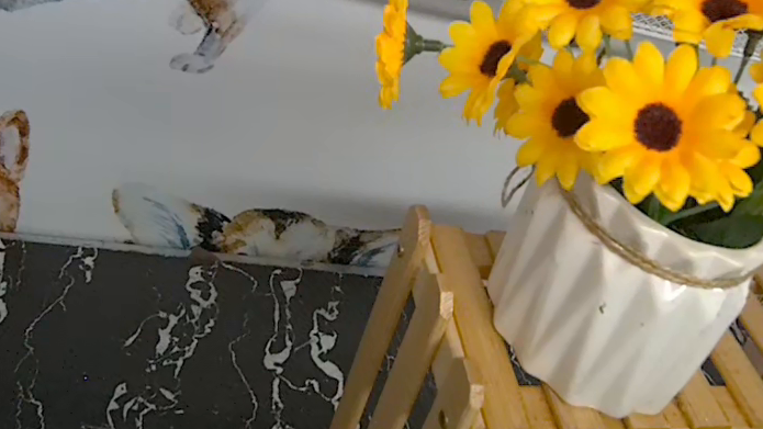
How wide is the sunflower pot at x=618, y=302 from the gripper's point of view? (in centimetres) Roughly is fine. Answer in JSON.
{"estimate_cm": 9}
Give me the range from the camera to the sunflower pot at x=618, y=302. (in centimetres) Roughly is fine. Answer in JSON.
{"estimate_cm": 26}
